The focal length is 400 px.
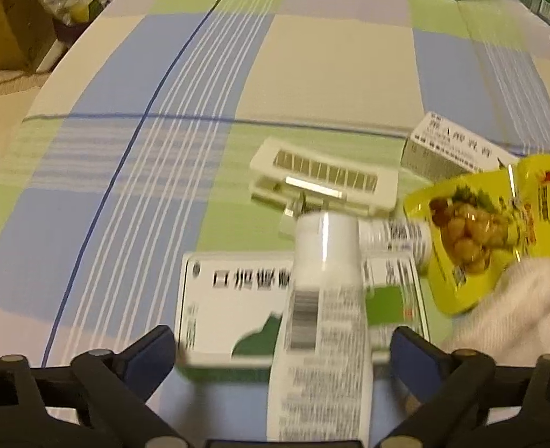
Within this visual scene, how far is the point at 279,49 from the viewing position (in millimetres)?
346

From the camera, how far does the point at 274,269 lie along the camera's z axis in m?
0.187

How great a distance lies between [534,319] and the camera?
0.132 meters

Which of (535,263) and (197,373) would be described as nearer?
(535,263)

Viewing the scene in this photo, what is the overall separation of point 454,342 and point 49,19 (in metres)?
1.233

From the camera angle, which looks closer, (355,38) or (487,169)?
(487,169)

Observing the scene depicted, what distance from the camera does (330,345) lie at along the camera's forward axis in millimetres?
154

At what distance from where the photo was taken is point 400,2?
1.351ft

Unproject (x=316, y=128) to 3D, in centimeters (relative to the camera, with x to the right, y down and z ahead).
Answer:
(3.0, -7.0, 28.7)

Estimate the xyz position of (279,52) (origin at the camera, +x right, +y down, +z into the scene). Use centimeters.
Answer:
(0.3, -15.6, 34.3)

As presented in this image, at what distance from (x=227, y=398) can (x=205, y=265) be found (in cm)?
6.6

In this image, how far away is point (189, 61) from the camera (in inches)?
13.33

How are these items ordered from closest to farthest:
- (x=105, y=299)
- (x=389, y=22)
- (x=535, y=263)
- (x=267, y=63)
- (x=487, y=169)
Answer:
(x=535, y=263) → (x=105, y=299) → (x=487, y=169) → (x=267, y=63) → (x=389, y=22)

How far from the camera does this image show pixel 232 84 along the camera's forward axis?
0.317 m

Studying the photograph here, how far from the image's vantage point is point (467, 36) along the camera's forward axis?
373mm

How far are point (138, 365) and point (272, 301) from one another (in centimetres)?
7.7

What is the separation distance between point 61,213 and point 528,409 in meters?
0.274

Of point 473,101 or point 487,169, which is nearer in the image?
point 487,169

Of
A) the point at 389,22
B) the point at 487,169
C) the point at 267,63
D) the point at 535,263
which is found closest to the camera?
the point at 535,263

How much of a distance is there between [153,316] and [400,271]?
0.130 metres

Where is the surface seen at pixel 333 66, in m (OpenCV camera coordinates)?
(0.051, -0.138, 0.331)

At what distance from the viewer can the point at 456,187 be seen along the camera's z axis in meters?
0.225

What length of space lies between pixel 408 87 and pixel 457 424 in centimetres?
30.5
